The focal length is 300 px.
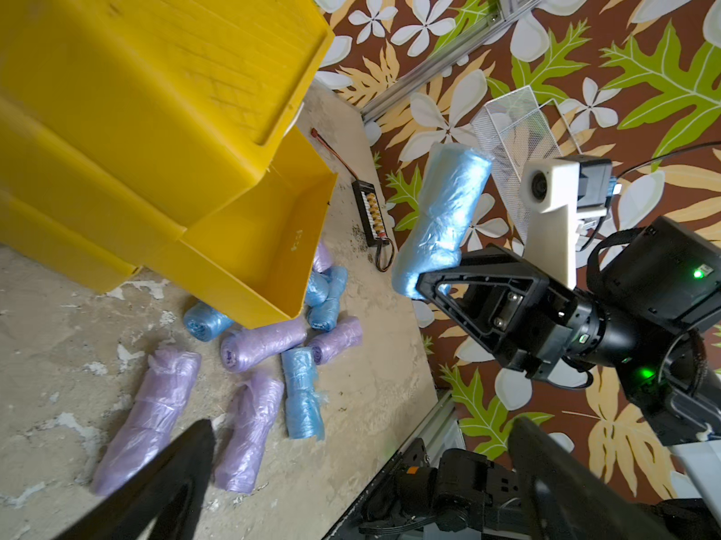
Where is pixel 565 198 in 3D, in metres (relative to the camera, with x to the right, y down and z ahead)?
(0.139, -0.046, 0.201)

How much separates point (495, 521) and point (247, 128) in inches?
19.97

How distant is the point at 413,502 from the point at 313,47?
55.2 centimetres

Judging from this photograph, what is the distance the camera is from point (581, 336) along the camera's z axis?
0.229m

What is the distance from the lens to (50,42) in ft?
0.377

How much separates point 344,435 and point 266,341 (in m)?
0.199

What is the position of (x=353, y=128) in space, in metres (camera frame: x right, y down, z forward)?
(-0.015, -0.328, 0.744)

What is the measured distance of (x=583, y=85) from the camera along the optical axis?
58.8 cm

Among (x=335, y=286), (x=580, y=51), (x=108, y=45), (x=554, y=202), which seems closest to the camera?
(x=108, y=45)

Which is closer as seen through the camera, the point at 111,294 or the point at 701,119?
the point at 111,294

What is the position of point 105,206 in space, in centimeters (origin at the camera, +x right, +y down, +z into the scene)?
(-14.3, -3.4, 17.3)

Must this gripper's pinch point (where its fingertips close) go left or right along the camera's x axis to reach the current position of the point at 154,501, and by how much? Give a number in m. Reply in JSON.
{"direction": "left", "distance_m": 0.049}

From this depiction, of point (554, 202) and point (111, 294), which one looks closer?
point (554, 202)

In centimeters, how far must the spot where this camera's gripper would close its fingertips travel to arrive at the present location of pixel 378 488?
45.3

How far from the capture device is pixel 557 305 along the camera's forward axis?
8.05 inches

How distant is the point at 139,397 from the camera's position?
10.05 inches

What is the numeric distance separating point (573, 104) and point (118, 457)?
33.10 inches

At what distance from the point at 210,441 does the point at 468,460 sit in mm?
461

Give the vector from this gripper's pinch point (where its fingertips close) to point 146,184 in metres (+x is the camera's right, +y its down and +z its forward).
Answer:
(-0.112, -0.091, 0.062)

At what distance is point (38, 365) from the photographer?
227 millimetres

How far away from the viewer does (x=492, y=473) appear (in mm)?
428

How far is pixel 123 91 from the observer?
0.123 m

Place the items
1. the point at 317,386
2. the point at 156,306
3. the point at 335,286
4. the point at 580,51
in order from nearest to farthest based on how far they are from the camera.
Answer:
the point at 156,306 → the point at 317,386 → the point at 335,286 → the point at 580,51

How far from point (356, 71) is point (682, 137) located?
0.645 m

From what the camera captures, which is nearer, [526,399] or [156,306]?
[156,306]

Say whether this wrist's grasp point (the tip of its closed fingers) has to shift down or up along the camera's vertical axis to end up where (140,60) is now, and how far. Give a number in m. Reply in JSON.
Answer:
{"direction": "up", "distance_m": 0.124}

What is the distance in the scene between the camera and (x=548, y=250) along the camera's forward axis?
0.226m
